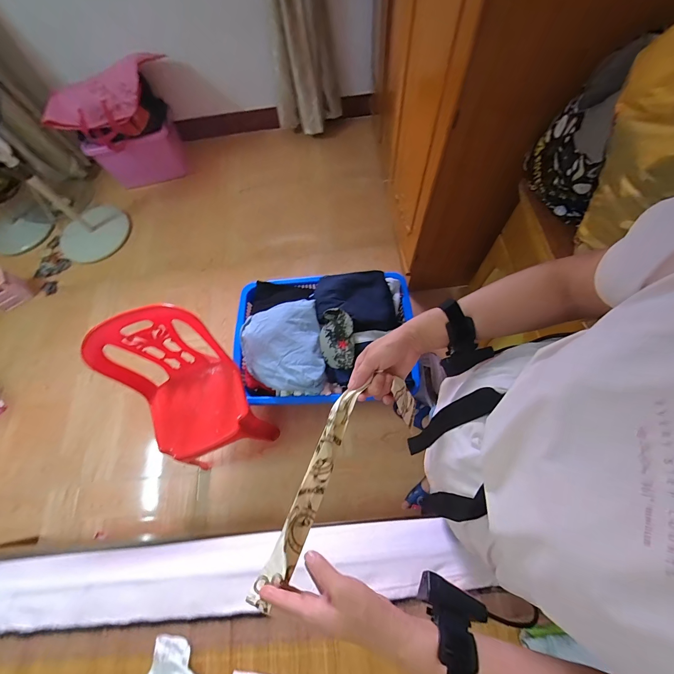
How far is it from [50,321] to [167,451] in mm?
1156

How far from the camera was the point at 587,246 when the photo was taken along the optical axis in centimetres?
66.0

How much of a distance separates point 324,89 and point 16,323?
1965 mm

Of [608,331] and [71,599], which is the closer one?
[608,331]

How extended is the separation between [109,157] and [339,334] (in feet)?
5.095

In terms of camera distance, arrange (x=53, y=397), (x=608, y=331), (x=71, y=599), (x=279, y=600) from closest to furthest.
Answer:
(x=608, y=331), (x=279, y=600), (x=71, y=599), (x=53, y=397)

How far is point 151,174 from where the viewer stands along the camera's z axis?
5.662 ft

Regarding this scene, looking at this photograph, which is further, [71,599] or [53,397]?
[53,397]

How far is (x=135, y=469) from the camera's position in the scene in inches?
50.26

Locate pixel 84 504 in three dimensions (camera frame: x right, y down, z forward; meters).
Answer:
(-0.997, 0.662, 1.234)

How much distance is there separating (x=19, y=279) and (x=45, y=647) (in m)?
1.652

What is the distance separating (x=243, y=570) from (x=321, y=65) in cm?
206.8

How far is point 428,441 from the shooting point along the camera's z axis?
0.524 m

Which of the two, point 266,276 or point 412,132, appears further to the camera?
point 266,276

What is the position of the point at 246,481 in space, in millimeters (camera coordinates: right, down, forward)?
(-378, 605, 1303)

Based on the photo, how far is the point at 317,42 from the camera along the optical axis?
1.475 metres

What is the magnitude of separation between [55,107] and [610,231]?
212.6cm

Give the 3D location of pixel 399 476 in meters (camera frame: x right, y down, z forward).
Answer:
(0.245, 0.550, 1.231)

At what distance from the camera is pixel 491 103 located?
2.680 ft

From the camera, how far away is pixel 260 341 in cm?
112.9

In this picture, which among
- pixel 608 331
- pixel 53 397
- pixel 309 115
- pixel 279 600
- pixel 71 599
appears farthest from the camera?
pixel 309 115

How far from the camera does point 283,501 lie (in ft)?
3.819

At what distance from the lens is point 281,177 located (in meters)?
1.817
